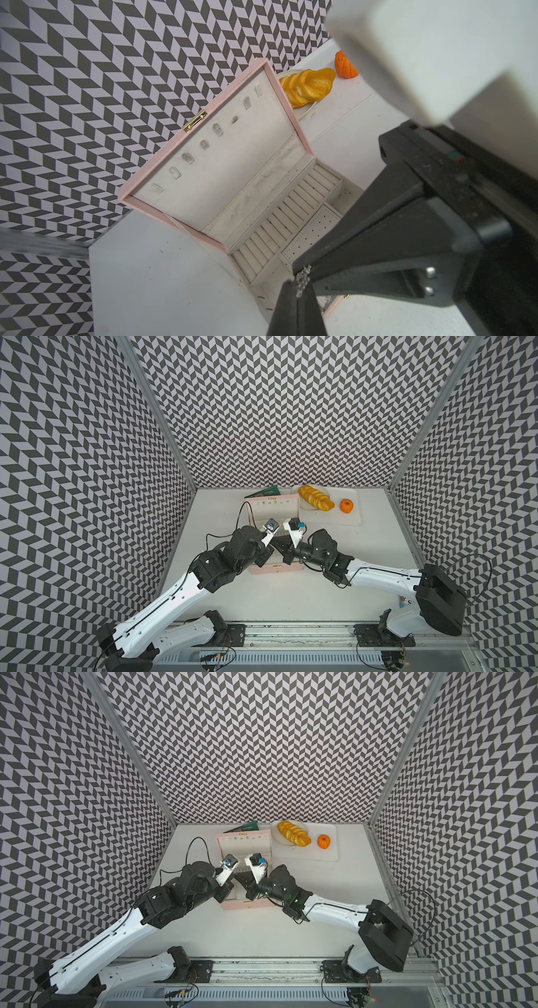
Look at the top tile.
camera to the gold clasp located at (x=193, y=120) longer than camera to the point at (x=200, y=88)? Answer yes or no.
No
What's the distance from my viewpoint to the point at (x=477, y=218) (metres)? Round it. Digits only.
0.06
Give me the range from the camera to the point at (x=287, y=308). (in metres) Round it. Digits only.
0.07
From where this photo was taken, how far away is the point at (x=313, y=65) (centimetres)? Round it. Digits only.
58
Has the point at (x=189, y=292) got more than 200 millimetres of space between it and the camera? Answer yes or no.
Yes
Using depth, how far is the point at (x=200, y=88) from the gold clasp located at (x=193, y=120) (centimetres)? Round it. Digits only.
34
